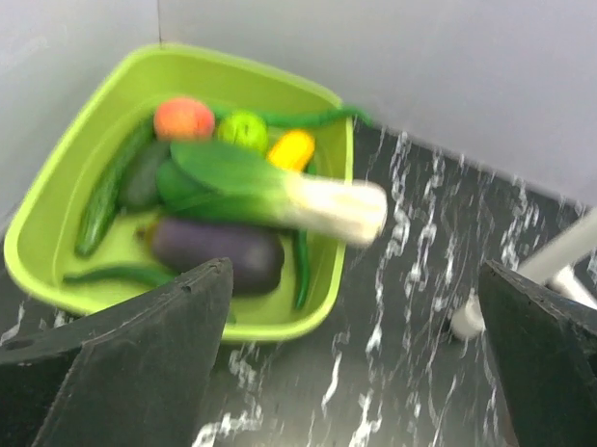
The Euclidean distance from the gripper fingertips to the lime-green fruit is 39.0 cm.
With respect to the gripper tips, the lateral displacement of the dark purple eggplant is 16.2 cm to the left.
